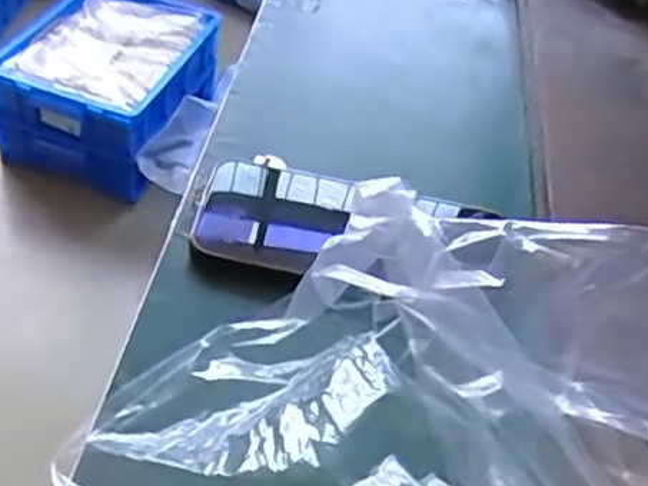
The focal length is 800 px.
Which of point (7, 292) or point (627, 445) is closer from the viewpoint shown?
point (627, 445)

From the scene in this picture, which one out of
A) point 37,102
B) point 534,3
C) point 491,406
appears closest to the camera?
point 491,406

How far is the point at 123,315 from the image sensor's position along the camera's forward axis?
1.448m

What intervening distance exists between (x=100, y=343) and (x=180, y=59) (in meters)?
0.581

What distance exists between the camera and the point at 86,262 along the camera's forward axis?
1.491 metres

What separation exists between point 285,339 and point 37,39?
1.412 m

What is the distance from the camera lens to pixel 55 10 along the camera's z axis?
1.632m

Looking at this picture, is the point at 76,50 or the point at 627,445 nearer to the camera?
the point at 627,445

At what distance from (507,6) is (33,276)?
1112 millimetres

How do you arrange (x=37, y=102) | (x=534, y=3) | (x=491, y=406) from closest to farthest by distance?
(x=491, y=406)
(x=534, y=3)
(x=37, y=102)

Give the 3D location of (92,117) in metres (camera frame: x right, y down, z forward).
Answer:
(-0.421, -0.227, 1.424)

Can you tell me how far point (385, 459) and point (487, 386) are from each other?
4.1 cm

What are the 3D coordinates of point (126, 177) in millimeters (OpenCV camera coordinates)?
(-366, -120, 1455)

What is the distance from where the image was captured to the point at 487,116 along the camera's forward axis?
1.742 feet

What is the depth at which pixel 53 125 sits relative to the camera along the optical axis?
1440 millimetres

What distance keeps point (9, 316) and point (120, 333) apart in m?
0.211

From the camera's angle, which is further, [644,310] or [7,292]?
[7,292]

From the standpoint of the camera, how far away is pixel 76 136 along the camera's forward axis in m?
1.434

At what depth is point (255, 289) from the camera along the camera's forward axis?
37.1 cm

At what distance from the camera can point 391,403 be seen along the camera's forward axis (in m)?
0.267

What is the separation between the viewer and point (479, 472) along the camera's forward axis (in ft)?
0.827

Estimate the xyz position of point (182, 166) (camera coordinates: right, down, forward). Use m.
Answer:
(-0.255, -0.137, 1.417)

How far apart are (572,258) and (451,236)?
0.126ft
